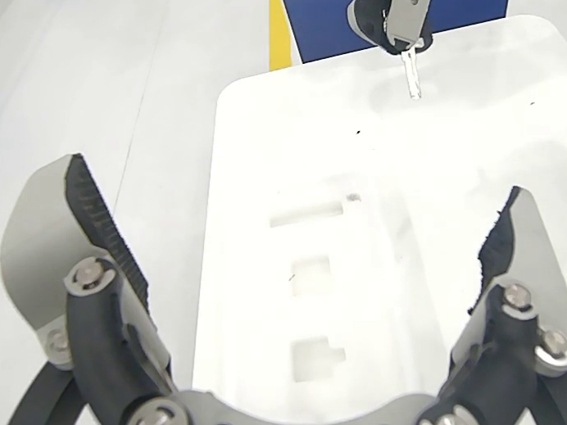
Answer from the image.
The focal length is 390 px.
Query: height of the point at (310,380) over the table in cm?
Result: 3.0
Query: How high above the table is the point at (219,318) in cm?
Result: 2.9
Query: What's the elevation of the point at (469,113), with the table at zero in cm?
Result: 0.0
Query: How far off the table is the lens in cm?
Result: 45.9
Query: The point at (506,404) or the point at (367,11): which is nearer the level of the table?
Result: point at (367,11)
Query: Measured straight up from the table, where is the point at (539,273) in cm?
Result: 36.0
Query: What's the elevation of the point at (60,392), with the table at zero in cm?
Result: 38.5
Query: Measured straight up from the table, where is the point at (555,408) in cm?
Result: 36.6
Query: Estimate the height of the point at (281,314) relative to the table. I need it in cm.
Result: 2.8
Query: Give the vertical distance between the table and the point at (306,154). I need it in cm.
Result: 0.0
